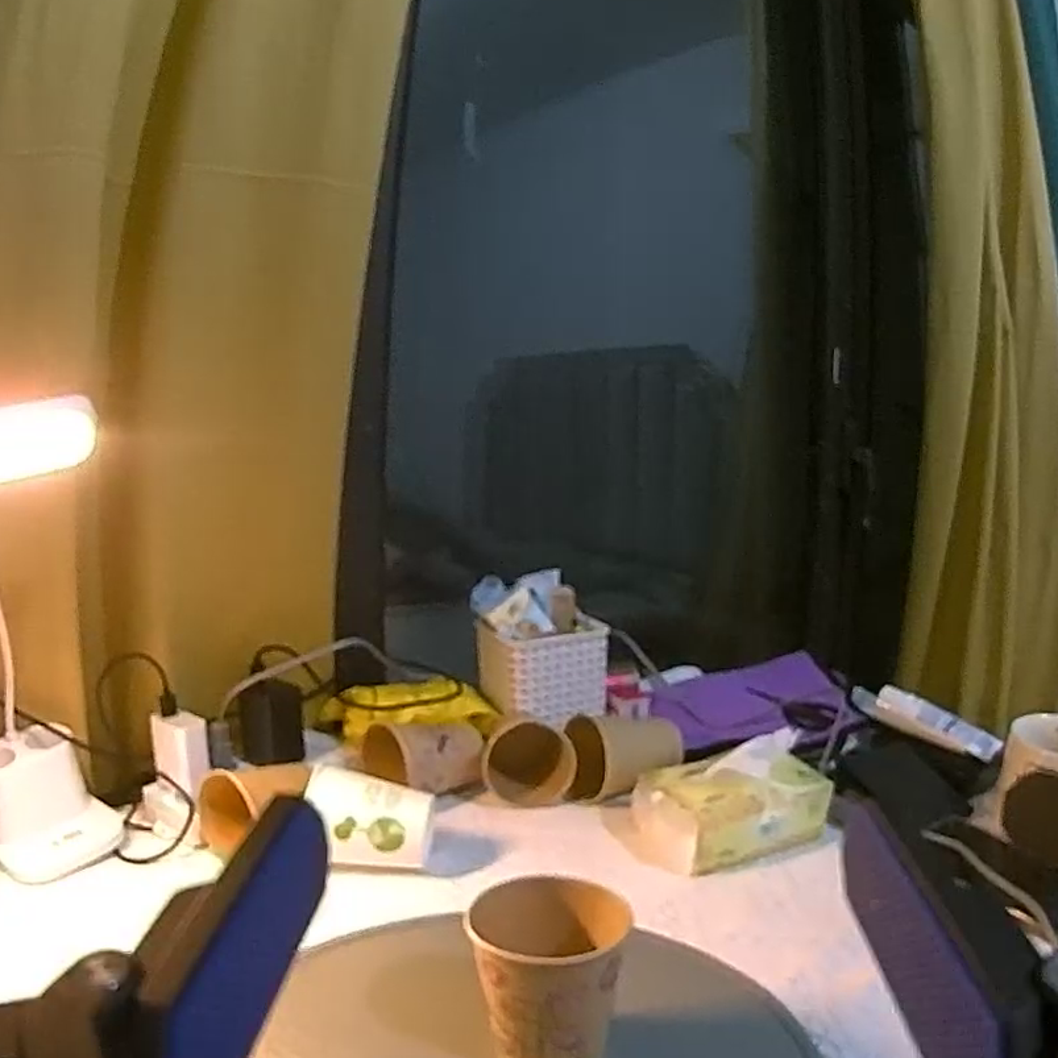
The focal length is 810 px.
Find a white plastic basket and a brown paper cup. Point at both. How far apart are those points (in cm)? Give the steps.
White plastic basket: at (551, 679), depth ≈ 70.8 cm
Brown paper cup: at (529, 762), depth ≈ 65.6 cm
Offset in the image plane ≈ 6.6 cm
Depth offset = 70.8 - 65.6 = 5.2 cm
Total distance = √(offset in the image plane² + depth offset²) = √(6.6² + 5.2²) = 8.4 cm
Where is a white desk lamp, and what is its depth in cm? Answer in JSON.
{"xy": [38, 809], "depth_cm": 46.9}
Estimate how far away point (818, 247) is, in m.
1.192
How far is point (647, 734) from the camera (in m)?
0.640
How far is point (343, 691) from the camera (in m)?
0.707
